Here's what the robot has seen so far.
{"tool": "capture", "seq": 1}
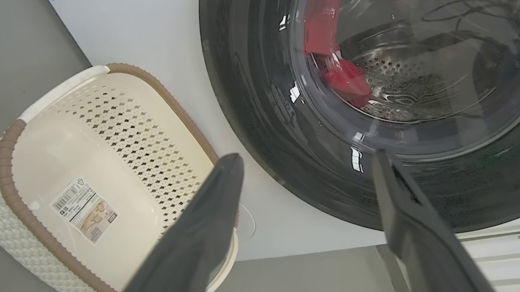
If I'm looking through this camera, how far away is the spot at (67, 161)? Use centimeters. I'd estimate 46.1 cm.
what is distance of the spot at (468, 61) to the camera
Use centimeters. About 34.6 cm.
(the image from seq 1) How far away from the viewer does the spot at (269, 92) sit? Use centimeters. Roughly 37.9 cm from the viewpoint.
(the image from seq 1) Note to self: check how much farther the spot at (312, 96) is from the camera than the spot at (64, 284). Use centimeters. The spot at (312, 96) is farther by 6.5 cm.
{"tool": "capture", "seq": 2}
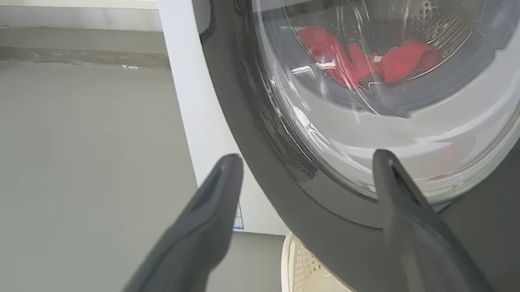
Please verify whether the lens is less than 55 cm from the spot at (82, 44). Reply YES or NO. NO
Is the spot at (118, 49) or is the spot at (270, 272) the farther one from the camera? The spot at (118, 49) sits farther back.
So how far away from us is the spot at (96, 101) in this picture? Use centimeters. That's 109.3 cm.
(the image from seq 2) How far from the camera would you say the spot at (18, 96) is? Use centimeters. The depth is 114.5 cm.
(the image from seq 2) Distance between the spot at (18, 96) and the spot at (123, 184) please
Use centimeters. It comes to 63.6 cm.
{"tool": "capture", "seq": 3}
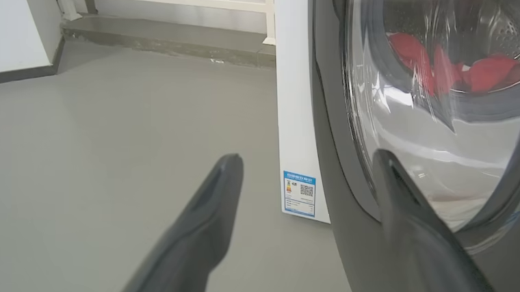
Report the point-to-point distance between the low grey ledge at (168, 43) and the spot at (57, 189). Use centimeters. About 73.4 cm.
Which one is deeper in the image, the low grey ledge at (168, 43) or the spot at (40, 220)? I'd go with the low grey ledge at (168, 43).
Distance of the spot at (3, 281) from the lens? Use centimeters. Somewhere near 62.6 cm.
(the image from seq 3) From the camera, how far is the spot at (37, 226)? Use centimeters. Estimated at 71.8 cm.
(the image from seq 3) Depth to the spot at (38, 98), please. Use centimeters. Somewhere near 116.7 cm.
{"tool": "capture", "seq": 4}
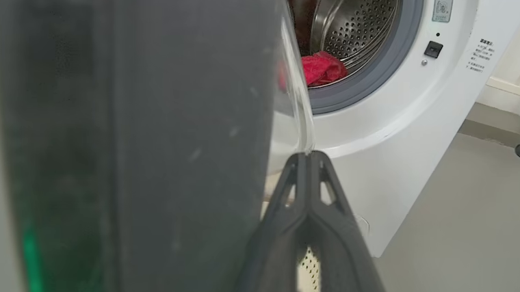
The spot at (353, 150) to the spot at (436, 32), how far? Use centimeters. About 21.2 cm, straight-line.
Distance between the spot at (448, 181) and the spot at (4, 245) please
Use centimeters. Just about 97.6 cm.
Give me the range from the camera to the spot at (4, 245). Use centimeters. Roughly 56.6 cm.
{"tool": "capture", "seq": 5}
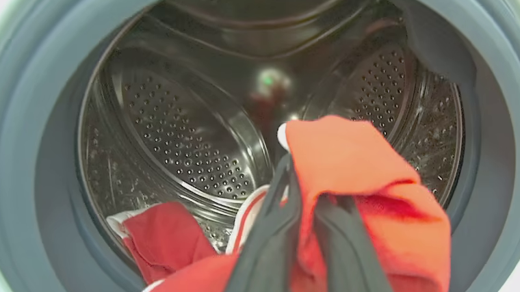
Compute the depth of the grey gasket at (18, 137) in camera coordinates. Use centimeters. I'd say 14.9 cm.
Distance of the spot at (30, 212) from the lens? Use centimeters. 17.8 cm or so.
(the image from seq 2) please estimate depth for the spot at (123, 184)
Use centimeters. About 77.8 cm.
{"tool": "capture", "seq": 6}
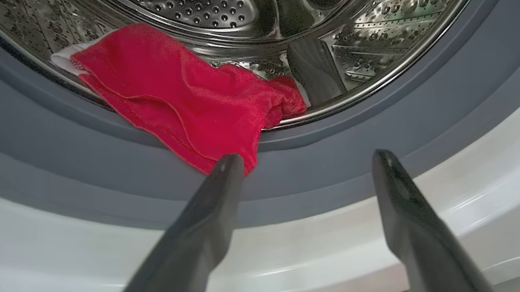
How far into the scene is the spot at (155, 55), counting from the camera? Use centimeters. Looks like 23.2 cm.
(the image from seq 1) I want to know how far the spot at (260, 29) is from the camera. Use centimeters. The camera is 34.5 cm from the spot at (260, 29).
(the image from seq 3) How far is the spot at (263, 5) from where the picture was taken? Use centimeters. Roughly 115.7 cm.
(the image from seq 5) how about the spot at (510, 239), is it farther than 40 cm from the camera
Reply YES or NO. NO
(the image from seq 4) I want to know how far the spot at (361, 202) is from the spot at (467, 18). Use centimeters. Close to 33.9 cm.
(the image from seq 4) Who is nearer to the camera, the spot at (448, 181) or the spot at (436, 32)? The spot at (436, 32), I think.
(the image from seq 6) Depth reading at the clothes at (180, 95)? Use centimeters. Somewhere near 22.2 cm.
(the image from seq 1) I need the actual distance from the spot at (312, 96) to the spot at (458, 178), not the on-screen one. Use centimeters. I'd say 19.7 cm.
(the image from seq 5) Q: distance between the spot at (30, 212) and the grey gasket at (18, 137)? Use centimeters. Roughly 4.6 cm.
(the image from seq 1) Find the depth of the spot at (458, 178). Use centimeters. 36.4 cm.
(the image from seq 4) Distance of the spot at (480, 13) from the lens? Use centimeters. The camera is 36.8 cm from the spot at (480, 13).
